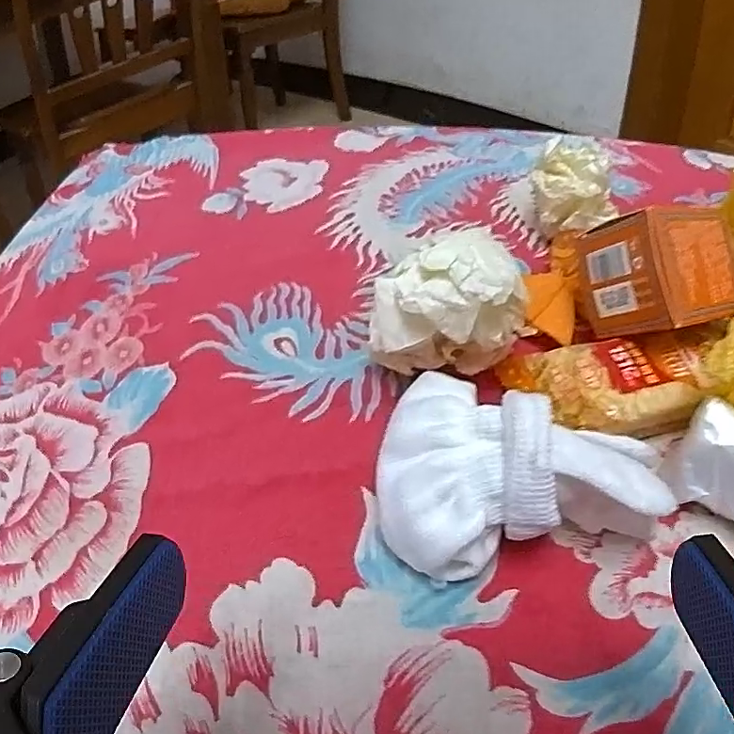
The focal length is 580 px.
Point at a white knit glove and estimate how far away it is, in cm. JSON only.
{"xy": [465, 469], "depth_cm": 16.1}
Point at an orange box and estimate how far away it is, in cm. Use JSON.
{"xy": [653, 269], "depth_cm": 19.2}
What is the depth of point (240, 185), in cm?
34.5
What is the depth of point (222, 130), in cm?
132.7
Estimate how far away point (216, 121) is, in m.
1.290
